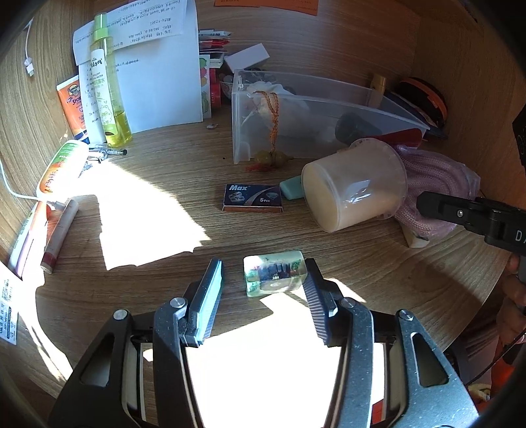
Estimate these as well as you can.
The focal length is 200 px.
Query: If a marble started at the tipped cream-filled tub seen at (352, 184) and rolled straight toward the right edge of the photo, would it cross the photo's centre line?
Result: no
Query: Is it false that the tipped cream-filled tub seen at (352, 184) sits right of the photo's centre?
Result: no
